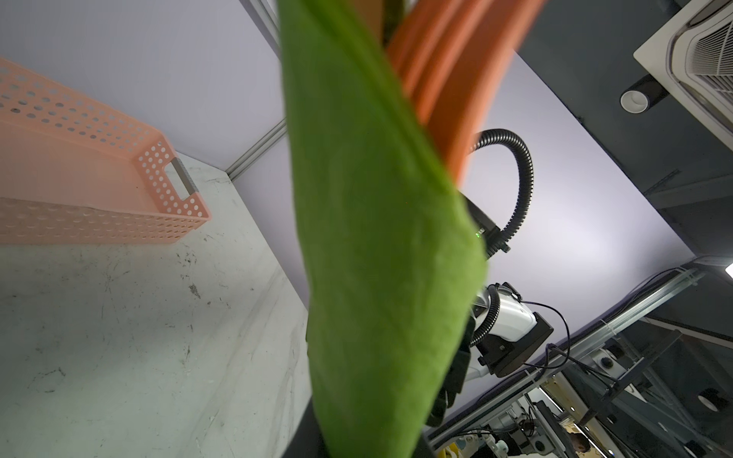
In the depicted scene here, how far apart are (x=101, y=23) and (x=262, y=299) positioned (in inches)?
21.61

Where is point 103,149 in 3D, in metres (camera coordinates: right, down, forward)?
(-0.456, -0.128, 0.458)

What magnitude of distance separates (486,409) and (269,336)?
23.34 inches

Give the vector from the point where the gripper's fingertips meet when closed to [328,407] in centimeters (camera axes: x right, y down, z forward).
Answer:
(-0.7, -0.9, -3.0)

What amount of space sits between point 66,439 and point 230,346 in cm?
22.4

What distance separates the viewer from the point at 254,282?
63.4 cm

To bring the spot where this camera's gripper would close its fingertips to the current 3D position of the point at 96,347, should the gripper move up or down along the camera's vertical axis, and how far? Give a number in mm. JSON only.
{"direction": "down", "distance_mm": 78}

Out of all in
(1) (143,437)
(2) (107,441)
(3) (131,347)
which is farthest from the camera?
(3) (131,347)

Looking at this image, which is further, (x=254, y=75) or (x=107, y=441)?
(x=254, y=75)

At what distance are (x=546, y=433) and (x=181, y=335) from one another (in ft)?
3.022

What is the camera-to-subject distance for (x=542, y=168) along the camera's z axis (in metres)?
0.745

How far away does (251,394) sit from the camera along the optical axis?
43.2 centimetres

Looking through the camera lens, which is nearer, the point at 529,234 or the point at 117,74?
the point at 117,74

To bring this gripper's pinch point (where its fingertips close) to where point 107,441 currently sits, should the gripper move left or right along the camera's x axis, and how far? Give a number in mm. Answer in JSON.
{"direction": "left", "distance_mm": 250}

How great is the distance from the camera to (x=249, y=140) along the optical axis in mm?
860

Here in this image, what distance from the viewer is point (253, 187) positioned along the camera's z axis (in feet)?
2.998

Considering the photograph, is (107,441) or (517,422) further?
(517,422)

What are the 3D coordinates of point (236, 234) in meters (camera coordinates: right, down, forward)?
(-0.330, 0.021, 0.689)

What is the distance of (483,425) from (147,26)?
3.656ft

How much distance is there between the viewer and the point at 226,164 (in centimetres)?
88.8

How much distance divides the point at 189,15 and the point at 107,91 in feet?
0.702

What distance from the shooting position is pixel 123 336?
0.321 metres

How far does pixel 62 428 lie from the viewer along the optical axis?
0.235 m

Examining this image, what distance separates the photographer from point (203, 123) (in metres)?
0.696

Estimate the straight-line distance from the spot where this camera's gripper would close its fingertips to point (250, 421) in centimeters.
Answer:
42.1

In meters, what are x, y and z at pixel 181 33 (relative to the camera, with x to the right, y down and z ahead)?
(-0.348, -0.350, 0.502)

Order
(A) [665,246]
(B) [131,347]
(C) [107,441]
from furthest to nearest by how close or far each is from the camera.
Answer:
(A) [665,246]
(B) [131,347]
(C) [107,441]
